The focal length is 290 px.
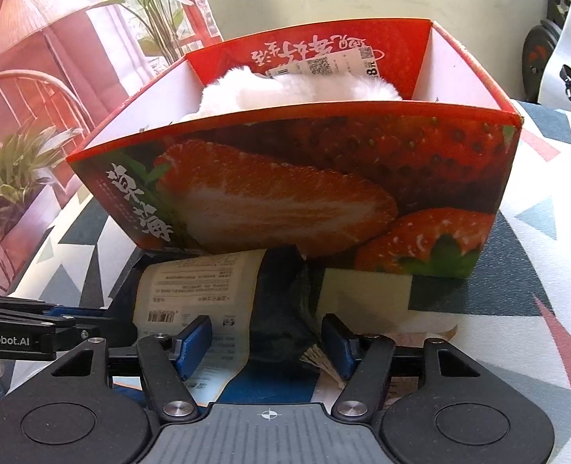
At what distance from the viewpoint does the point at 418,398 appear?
5.6cm

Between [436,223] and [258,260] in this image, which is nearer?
[436,223]

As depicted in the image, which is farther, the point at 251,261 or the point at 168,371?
the point at 251,261

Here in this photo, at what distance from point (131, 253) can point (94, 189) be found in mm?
96

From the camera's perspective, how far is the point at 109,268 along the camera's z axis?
28.4 cm

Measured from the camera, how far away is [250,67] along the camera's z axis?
0.322m

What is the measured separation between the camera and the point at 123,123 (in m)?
0.248

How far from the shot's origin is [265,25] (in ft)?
4.330

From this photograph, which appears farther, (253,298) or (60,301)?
(60,301)

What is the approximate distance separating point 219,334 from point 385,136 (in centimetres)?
13.2

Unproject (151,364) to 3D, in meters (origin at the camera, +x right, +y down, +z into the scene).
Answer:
(-0.037, 0.037, 0.071)

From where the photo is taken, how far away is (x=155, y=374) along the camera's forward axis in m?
0.066

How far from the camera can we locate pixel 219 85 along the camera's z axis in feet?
0.872

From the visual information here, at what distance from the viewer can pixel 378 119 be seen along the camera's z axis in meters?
0.115

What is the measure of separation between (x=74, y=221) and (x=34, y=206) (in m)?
0.104

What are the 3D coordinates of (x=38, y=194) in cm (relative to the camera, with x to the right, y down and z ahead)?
(-42.7, -7.5, 37.8)

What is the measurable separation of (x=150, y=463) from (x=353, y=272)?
0.190 m

